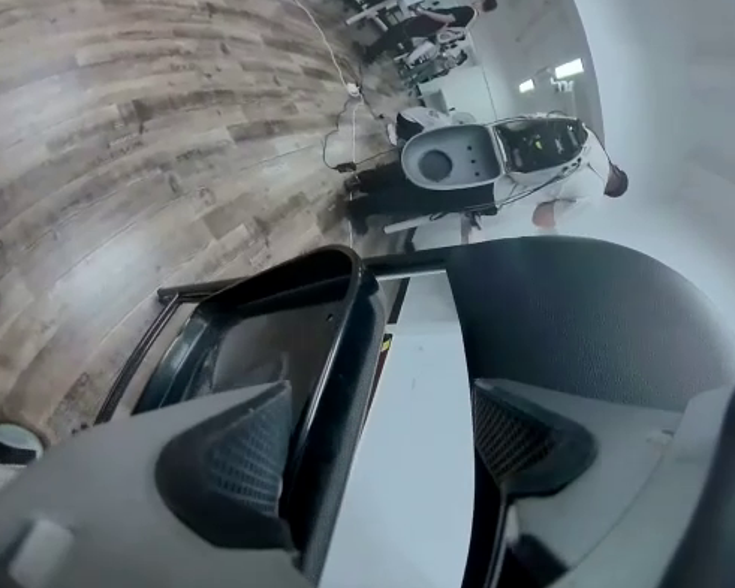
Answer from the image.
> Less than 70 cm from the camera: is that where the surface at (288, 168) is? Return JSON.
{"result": false}
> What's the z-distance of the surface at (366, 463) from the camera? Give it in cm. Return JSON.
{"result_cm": 109.5}
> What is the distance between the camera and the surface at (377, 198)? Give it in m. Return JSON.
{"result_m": 1.439}
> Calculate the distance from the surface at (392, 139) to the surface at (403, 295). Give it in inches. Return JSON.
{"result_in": 83.8}
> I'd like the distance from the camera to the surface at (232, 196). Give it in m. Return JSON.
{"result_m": 0.799}
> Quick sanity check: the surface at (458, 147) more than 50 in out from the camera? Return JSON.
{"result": false}
